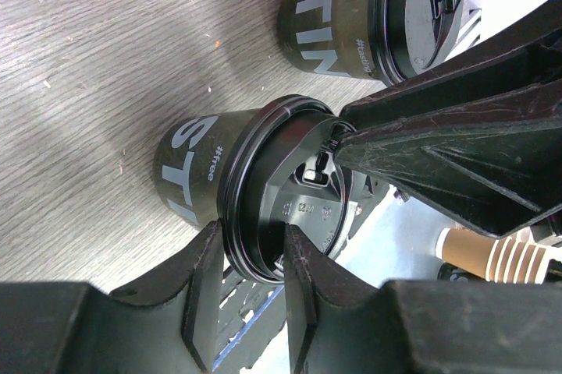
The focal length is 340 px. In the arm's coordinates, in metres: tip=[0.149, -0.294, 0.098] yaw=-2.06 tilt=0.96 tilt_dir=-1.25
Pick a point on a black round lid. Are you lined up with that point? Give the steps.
Black round lid: at (423, 25)
Spot straight below the gripper: (168, 199)
Gap right in the image ≈ 0.121 m
Gap up in the image ≈ 0.100 m
Image right, in the arm's axes = (cos(yaw), sin(yaw)) = (cos(-2.06), sin(-2.06)) = (-0.470, -0.883)
Image up, in the arm's axes = (-sin(yaw), cos(yaw)) = (0.883, -0.470)
Move = gap right · image right + gap up · image up = 0.121 · (-0.470, -0.883) + 0.100 · (0.883, -0.470) = (0.031, -0.154) m
New position = tip + move = (0.149, -0.294) + (0.031, -0.154) = (0.180, -0.448) m
Distance to move = √(0.031² + (-0.154)²) = 0.157 m
Lined up (within 0.02 m)? 0.157 ≥ 0.02, so no
